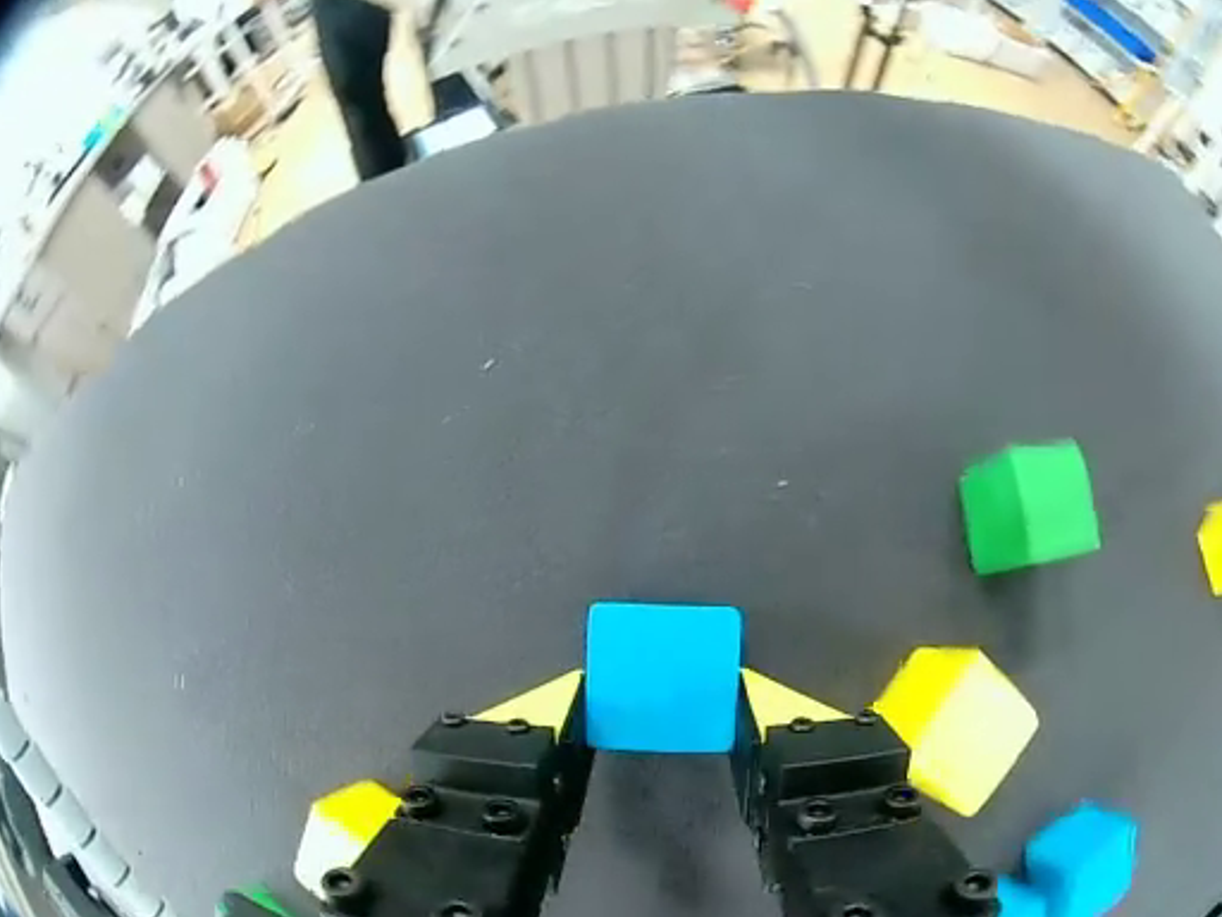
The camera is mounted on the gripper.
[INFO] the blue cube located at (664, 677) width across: 0.029 m.
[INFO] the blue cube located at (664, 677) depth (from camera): 0.089 m.
